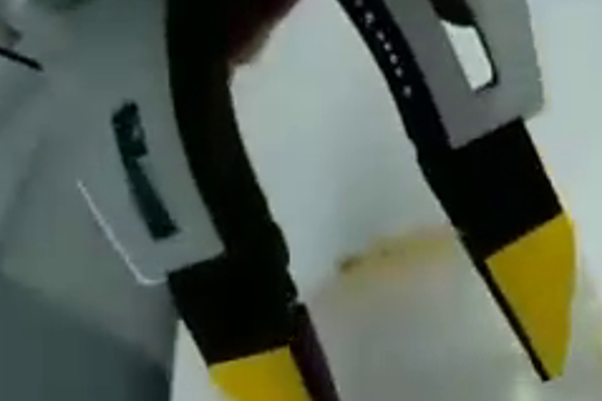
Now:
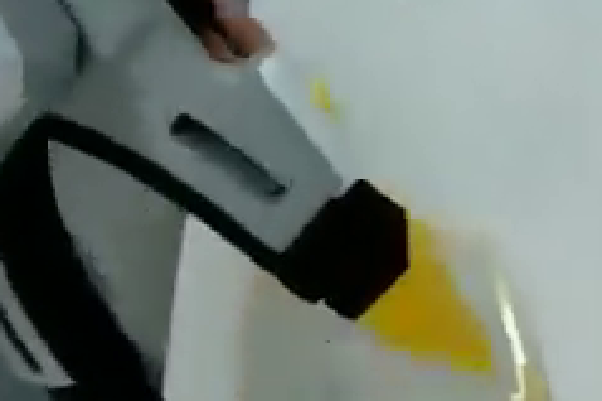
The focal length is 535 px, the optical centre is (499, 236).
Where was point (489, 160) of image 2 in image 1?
hidden
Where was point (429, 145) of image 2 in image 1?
hidden
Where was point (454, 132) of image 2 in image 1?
hidden
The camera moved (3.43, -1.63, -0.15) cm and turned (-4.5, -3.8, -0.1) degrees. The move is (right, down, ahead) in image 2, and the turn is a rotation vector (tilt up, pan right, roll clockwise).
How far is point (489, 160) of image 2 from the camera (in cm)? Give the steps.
In image 1: hidden, so can't triangulate
Depth ≈ 30.3 cm
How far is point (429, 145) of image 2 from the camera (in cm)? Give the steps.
In image 1: hidden, so can't triangulate
Depth ≈ 31.7 cm
